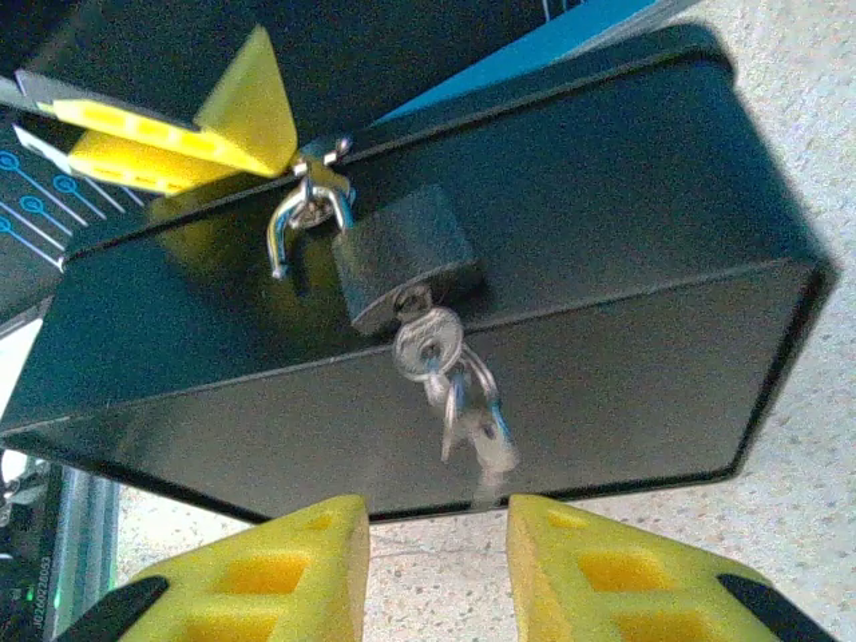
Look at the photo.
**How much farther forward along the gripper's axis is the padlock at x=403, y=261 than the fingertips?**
About 5 cm along the axis.

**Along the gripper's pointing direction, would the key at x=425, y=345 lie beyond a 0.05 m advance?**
No.

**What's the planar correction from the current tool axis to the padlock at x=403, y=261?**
The gripper should go 1 cm left and 3 cm up.

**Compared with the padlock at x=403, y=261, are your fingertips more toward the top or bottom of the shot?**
The fingertips are closer to the bottom edge than the padlock at x=403, y=261.

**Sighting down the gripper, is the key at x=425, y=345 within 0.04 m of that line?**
Yes.

